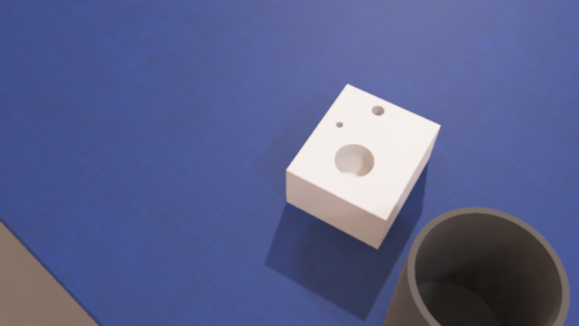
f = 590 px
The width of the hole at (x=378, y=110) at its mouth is 0.4 inches.
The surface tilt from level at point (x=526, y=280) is 90 degrees.
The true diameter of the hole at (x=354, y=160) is 1.1 inches.
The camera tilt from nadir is 33 degrees.
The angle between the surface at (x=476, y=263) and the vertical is 1 degree.
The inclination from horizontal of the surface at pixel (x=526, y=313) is 89 degrees.
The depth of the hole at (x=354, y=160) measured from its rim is 0.5 inches.
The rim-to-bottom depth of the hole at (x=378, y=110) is 0.4 inches.
